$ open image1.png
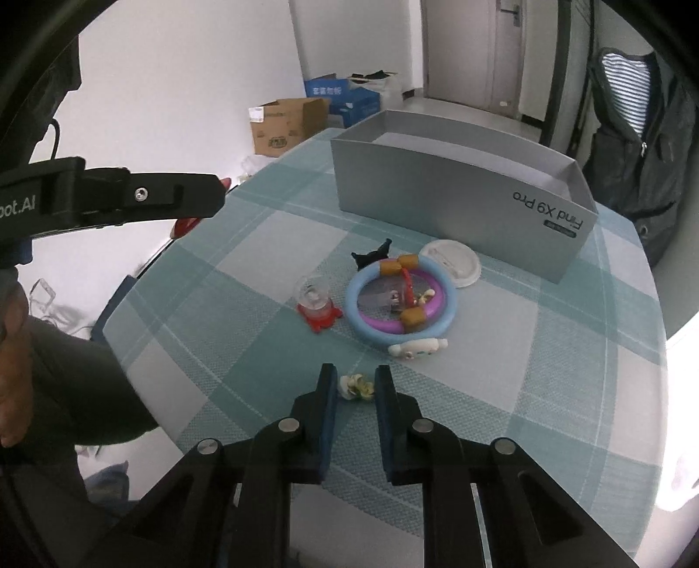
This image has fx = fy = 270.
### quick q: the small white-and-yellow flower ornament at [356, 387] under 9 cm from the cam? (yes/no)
No

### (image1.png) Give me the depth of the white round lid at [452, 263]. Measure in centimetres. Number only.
16.6

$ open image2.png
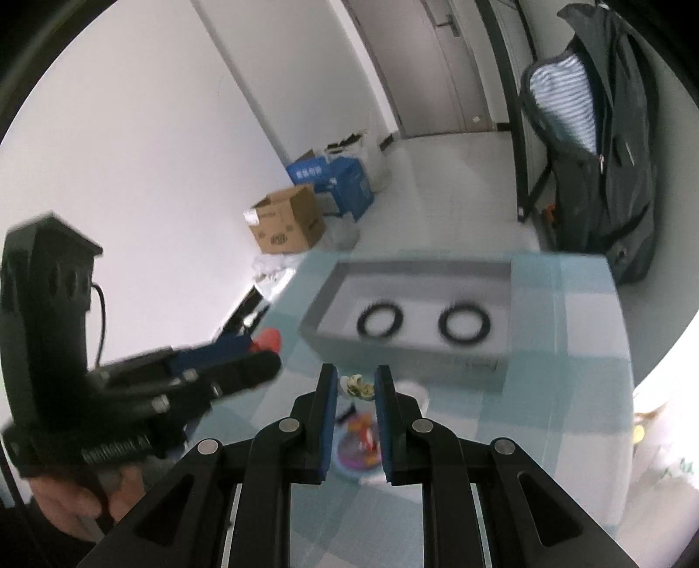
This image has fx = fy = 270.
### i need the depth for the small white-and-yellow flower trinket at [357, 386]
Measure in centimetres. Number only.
11.6

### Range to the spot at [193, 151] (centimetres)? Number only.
79.9

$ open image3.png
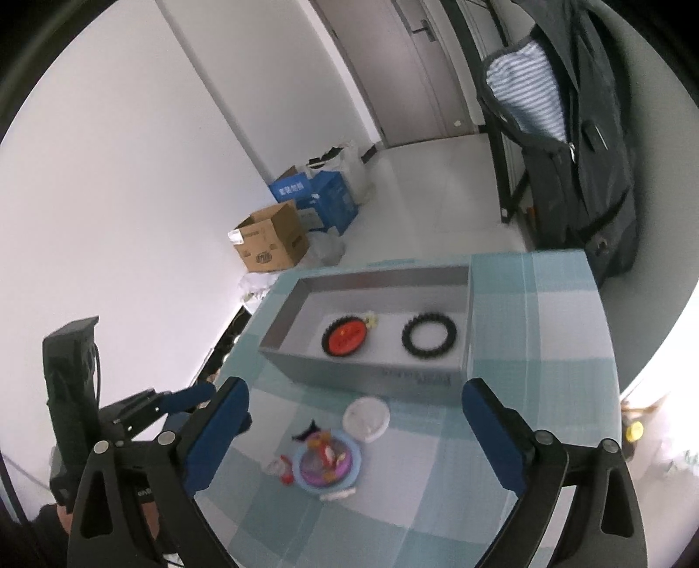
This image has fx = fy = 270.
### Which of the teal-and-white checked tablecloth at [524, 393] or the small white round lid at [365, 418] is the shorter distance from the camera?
teal-and-white checked tablecloth

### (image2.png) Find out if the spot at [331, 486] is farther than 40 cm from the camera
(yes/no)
No

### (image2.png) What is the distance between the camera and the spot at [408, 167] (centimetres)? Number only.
163.2

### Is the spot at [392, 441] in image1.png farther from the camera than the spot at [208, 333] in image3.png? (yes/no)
No

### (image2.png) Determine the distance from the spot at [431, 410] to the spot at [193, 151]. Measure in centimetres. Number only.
116.2

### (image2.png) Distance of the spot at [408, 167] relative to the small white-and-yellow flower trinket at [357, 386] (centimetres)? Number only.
182.2

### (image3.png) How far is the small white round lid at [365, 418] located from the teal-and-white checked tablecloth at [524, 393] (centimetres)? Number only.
13.3

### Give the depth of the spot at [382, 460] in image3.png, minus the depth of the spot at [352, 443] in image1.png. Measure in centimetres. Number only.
7.2

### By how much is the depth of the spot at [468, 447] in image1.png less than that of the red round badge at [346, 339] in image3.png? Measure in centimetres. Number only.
20.1

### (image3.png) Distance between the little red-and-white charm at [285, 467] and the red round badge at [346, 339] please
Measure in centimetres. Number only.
13.8

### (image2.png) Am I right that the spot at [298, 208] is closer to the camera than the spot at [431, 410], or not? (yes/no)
No

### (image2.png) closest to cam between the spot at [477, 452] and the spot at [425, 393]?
spot at [477, 452]

